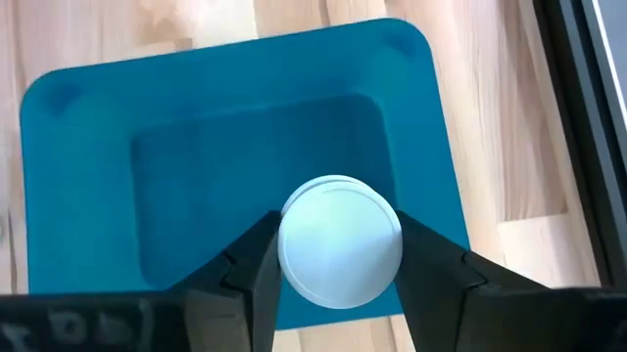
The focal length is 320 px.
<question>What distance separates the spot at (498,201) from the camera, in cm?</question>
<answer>20.1 cm.</answer>
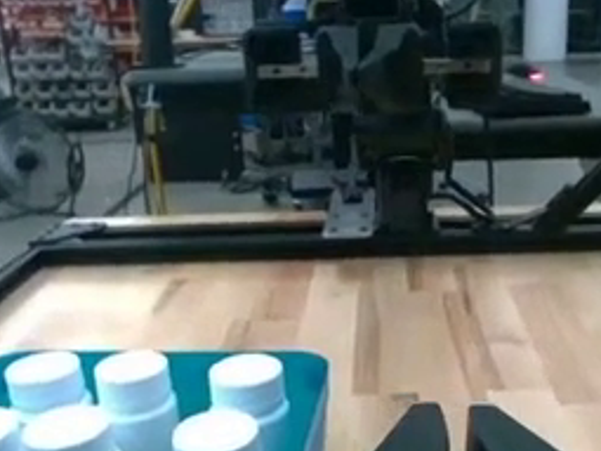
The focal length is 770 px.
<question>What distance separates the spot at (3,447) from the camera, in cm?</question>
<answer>32.7 cm.</answer>
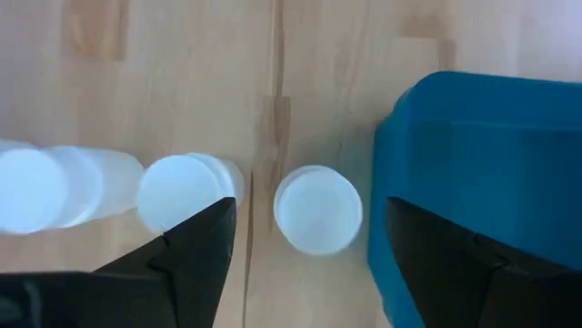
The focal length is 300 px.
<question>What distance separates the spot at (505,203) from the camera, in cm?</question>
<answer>20.1 cm.</answer>
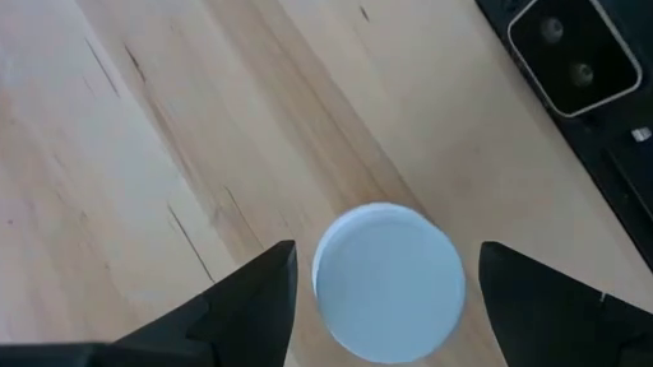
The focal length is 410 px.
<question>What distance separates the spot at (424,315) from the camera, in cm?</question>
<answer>9.5 cm.</answer>
